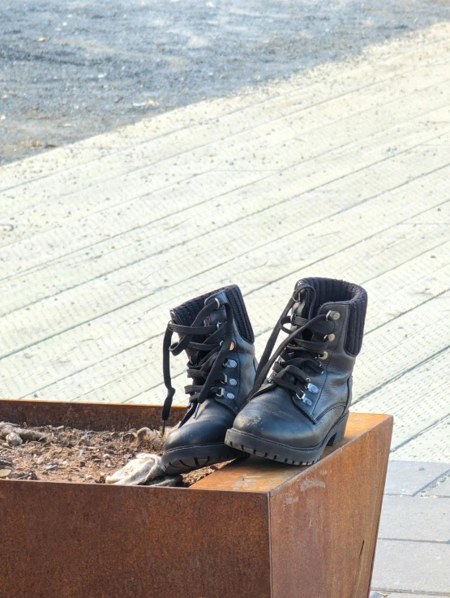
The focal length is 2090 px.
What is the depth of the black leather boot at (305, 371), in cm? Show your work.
Endpoints: (353, 284), (273, 461)
Actual size ≈ 21.5 cm
Size in the image = √((353 - 273)² + (461 - 284)²) = 194 px
Distance from the camera = focal length × actual size / size in the image = 2090 × 21.5 / 194 = 231.6 cm
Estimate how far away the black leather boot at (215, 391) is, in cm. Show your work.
Endpoints: (209, 292), (207, 466)
Actual size ≈ 19.7 cm
Size in the image = √((209 - 207)² + (466 - 292)²) = 174 px
Distance from the camera = focal length × actual size / size in the image = 2090 × 19.7 / 174 = 236.6 cm
